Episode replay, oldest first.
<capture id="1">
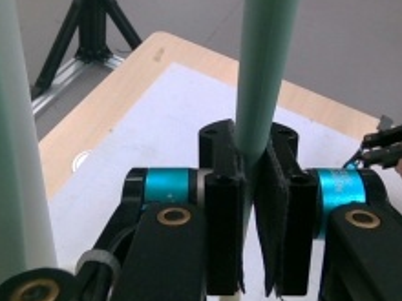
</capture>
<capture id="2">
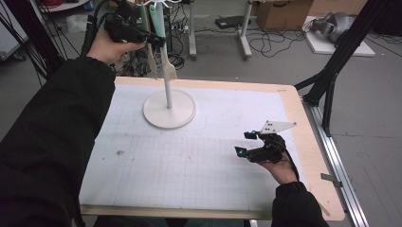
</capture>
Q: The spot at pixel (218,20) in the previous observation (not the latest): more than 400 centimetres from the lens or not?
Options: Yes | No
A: No
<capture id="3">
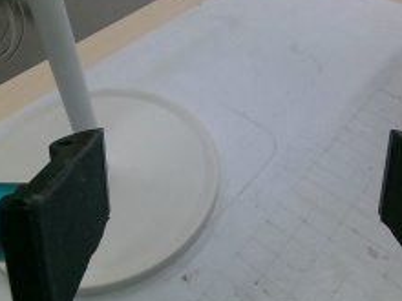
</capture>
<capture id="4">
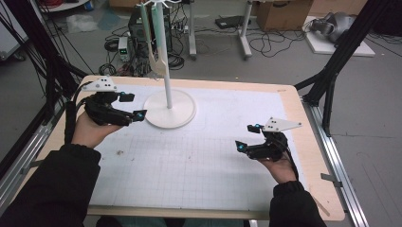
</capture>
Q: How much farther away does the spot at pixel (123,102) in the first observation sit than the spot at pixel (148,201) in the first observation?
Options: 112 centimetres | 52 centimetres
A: 52 centimetres
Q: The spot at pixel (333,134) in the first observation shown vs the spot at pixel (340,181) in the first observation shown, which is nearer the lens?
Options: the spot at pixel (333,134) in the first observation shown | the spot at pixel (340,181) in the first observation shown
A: the spot at pixel (340,181) in the first observation shown
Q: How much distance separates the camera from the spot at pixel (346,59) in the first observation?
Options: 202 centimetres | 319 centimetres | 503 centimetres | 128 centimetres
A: 202 centimetres
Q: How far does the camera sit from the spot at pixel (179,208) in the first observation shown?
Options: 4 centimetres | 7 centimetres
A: 7 centimetres
